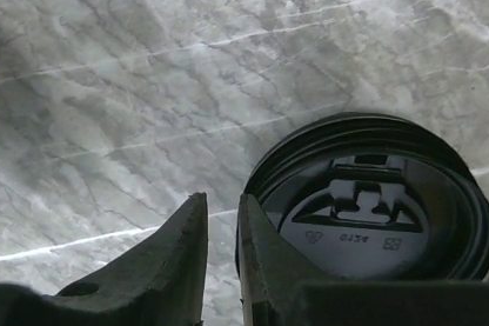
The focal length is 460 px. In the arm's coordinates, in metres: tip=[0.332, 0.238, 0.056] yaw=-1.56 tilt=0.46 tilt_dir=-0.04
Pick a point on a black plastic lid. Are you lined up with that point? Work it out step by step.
Black plastic lid: at (367, 192)
Going straight down, the gripper lands at: (224, 148)
Error right in the picture ≈ 0.054 m
Error up in the picture ≈ -0.010 m
Picture right, in the arm's axes = (cos(yaw), sin(yaw)) = (cos(-1.56), sin(-1.56)) = (0.011, -1.000)
Picture up, in the arm's axes = (-sin(yaw), cos(yaw)) = (1.000, 0.011)
Move = error right × picture right + error up × picture up = 0.054 × (0.011, -1.000) + (-0.010) × (1.000, 0.011) = (-0.009, -0.054) m
Goal = tip + move = (0.332, 0.238) + (-0.009, -0.054) = (0.323, 0.184) m
Distance to move = √((-0.009)² + (-0.054)²) = 0.055 m
Lined up (within 0.02 m)? 0.055 ≥ 0.02, so no
